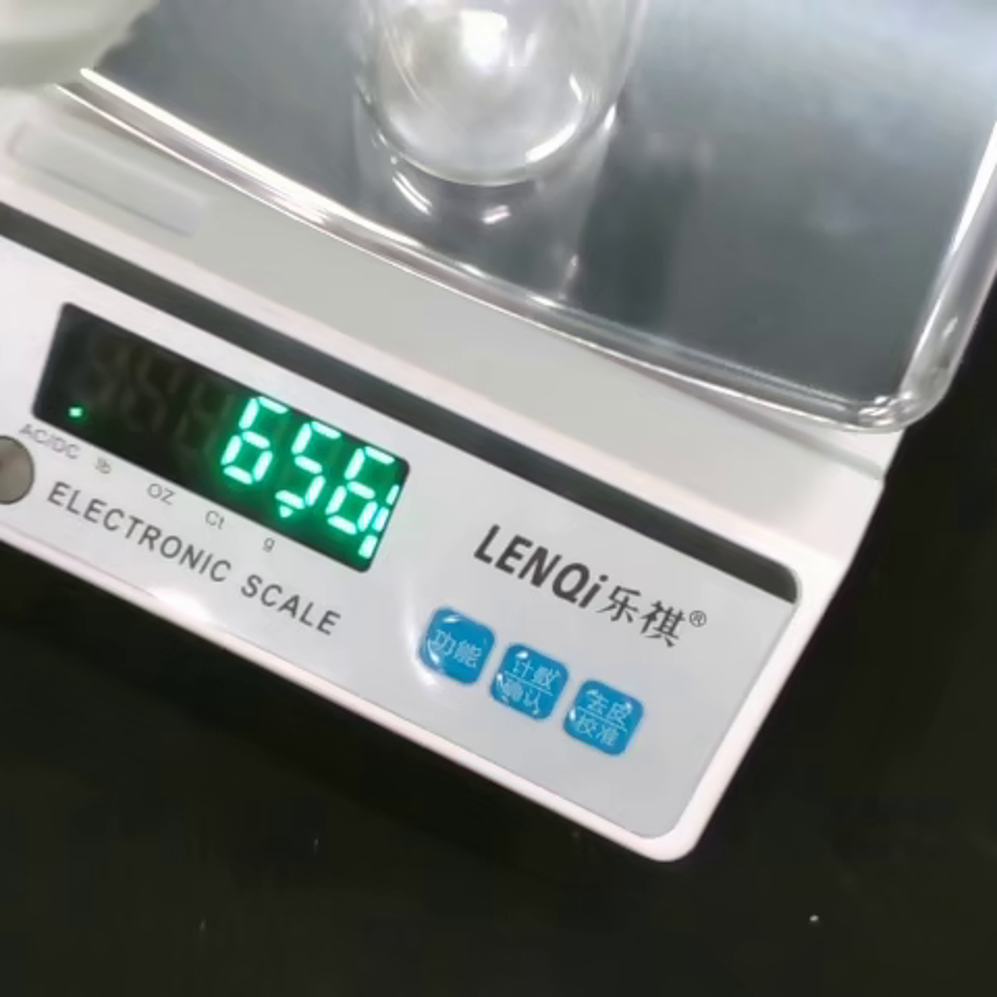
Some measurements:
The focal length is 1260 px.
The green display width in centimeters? 2.5 cm or so.
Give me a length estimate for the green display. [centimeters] I'd put the green display at 7.6 cm.
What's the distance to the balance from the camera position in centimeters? That's 24.4 cm.
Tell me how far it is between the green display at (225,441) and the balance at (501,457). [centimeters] roughly 5.6 cm
